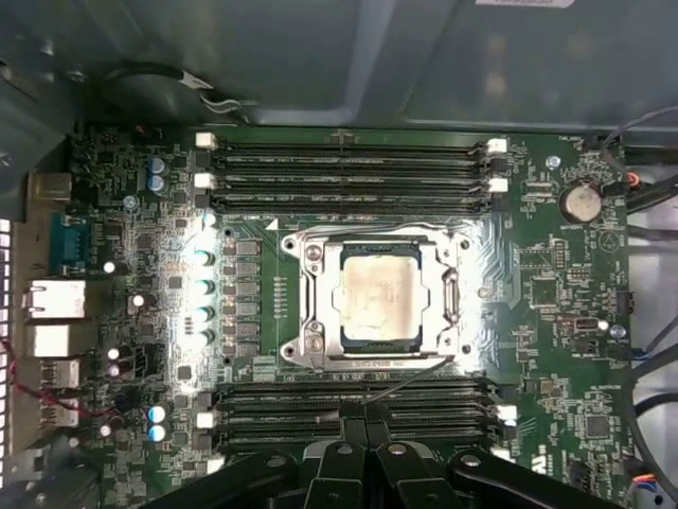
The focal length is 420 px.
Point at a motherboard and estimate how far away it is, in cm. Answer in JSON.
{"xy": [271, 275], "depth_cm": 22.2}
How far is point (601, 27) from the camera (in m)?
0.14
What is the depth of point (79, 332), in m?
0.20
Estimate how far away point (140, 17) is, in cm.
13.8
